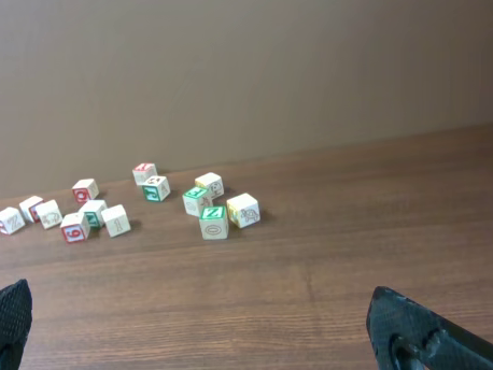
Q1. Suppose the picture is mirrored left-to-right. Is the dog cube at x=242, y=204 then to the left or right of the mostly plain white cube at x=115, y=218?
A1. Left.

Q2. To find the mostly plain white cube at x=115, y=218 in the image after spotting the dog cube at x=242, y=204, should I look left or right?
A2. Left.

